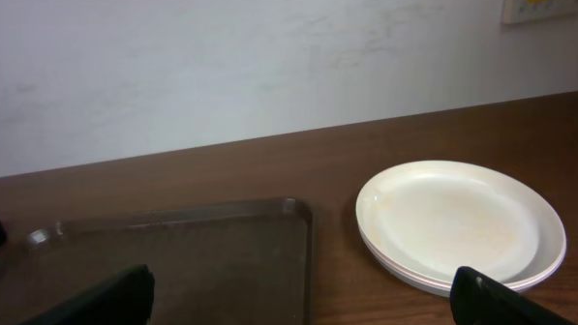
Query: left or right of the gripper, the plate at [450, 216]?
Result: Right.
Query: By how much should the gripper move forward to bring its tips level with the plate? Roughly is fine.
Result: Roughly 21 centimetres.
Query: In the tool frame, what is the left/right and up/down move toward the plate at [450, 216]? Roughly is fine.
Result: Right: 16 centimetres and down: 12 centimetres.
